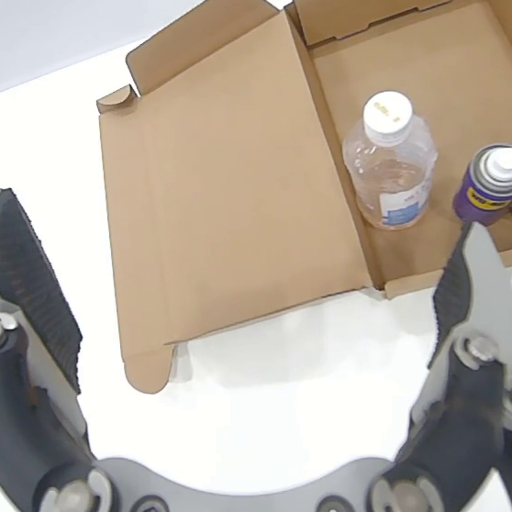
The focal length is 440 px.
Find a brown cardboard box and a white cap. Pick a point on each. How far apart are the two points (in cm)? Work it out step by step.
Brown cardboard box: pixel (229, 195), depth ≈ 44.8 cm
White cap: pixel (388, 112), depth ≈ 27.4 cm
Difference across the image ≈ 12.0 cm
Depth difference = 44.8 - 27.4 = 17.4 cm
Total distance = sqrt(difference across the image^2 + depth difference^2) = sqrt(12.0^2 + 17.4^2) = 21.1 cm
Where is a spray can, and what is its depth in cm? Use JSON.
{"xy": [498, 172], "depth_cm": 31.9}
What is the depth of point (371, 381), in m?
0.402
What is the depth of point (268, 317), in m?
0.413
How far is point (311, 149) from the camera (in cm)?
41.5
